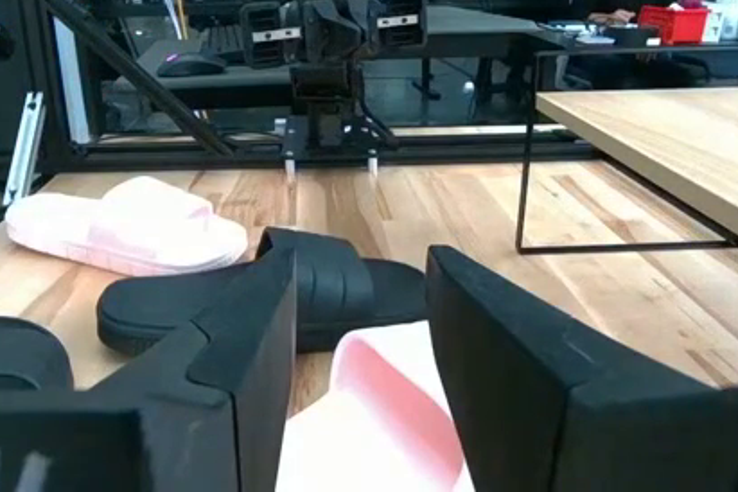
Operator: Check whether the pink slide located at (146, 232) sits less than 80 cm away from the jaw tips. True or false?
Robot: true
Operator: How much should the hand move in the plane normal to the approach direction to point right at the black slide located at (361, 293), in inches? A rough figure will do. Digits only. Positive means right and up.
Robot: [1, -6]
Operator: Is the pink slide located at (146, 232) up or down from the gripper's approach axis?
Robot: down
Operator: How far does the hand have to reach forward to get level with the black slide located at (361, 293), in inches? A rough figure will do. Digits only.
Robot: 10
